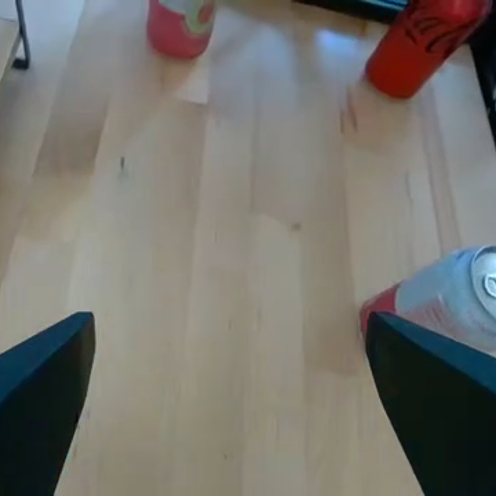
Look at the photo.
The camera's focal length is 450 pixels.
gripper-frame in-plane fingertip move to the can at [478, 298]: 160mm right, 57mm down.
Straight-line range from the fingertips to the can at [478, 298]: 217mm.
